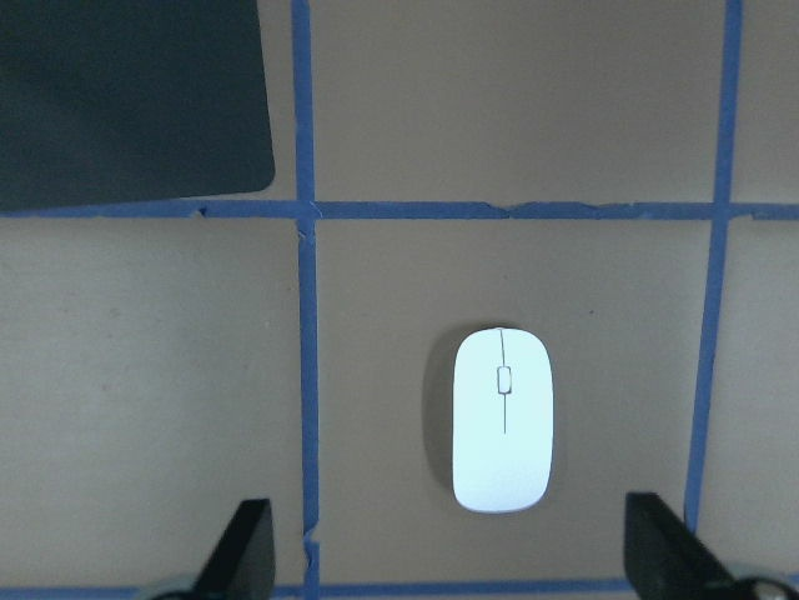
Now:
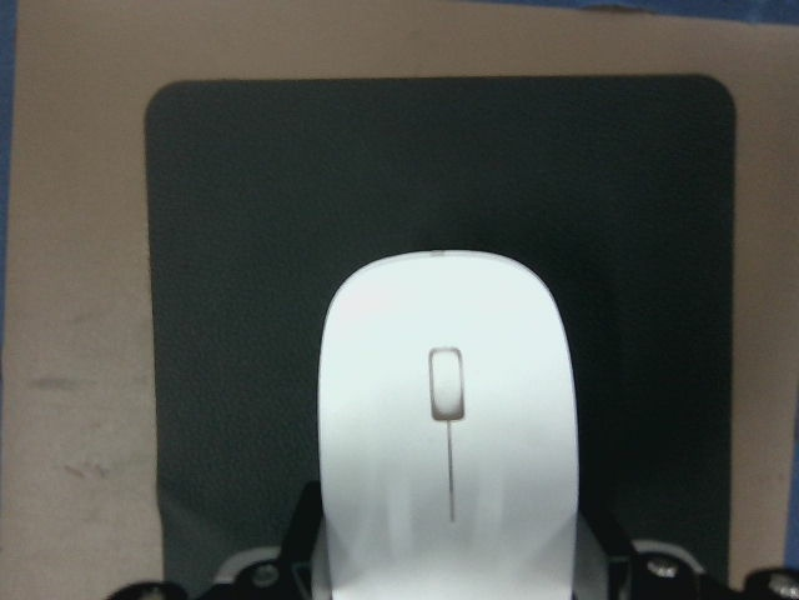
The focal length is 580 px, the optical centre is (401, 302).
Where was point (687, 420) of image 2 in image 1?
out of view
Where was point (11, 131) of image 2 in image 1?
out of view
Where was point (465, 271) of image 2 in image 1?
out of view
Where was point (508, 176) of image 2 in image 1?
out of view
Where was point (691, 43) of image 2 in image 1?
out of view
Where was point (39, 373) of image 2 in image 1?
out of view
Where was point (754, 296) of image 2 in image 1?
out of view
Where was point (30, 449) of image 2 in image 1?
out of view
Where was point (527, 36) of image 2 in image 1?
out of view
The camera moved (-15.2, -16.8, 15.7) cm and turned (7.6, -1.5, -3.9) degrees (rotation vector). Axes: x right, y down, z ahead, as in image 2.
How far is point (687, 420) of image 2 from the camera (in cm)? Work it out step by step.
Match in image 1: out of view, so can't triangulate
Depth ≈ 16.5 cm
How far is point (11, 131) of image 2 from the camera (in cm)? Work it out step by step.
Match in image 1: out of view, so can't triangulate
Depth ≈ 15.9 cm
